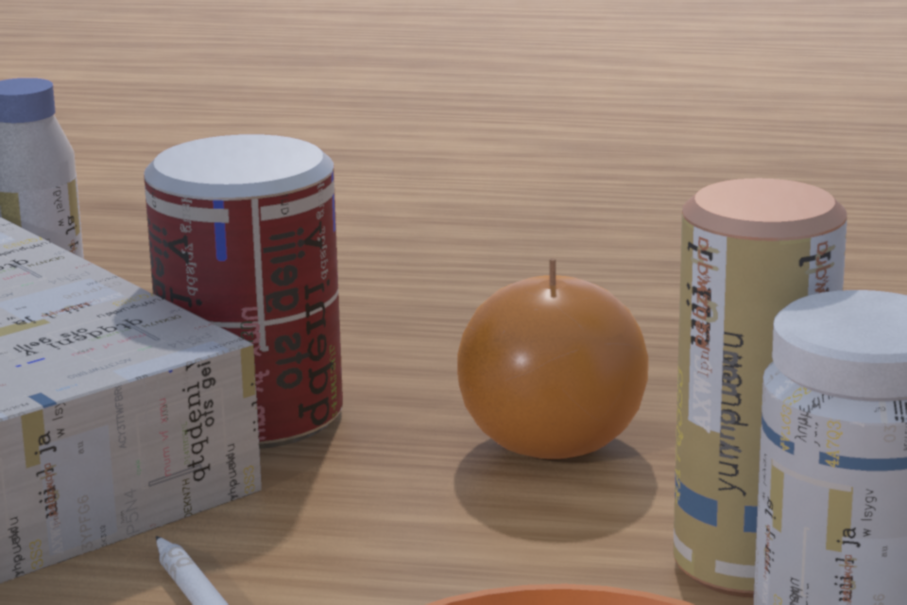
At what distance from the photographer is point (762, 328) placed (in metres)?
0.64

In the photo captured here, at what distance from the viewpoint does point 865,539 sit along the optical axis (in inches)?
23.67

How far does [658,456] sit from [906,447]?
201mm

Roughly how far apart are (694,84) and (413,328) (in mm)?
452

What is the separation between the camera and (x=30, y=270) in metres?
0.81

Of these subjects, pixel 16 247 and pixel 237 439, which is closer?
pixel 237 439

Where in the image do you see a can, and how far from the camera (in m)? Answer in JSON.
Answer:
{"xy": [256, 265], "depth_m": 0.765}

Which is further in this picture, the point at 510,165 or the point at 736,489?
the point at 510,165

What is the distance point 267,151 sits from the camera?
31.30 inches

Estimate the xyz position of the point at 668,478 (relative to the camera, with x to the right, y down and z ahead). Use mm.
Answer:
(82, 67, 766)

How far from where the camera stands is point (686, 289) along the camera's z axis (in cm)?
65.6

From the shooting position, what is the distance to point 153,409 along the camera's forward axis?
719 millimetres

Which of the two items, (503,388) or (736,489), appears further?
(503,388)

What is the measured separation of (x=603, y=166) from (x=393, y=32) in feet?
1.17

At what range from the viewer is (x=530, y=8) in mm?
1513

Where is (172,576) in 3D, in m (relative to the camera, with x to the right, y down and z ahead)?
(-0.097, 0.094, 0.692)

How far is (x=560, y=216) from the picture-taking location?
1.06 m

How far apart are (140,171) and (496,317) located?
17.25 inches
